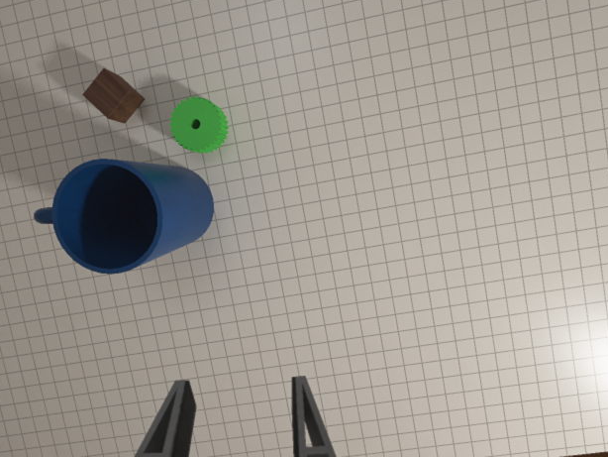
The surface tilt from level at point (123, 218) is 90°.
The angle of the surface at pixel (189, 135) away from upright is 90°.
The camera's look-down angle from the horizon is 82°.
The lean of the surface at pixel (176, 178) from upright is 0°.
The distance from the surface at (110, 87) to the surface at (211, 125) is 81 millimetres.
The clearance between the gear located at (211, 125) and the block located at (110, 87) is 33 millimetres.
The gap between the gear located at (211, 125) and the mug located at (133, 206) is 15 millimetres.
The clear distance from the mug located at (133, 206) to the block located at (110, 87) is 46 millimetres.
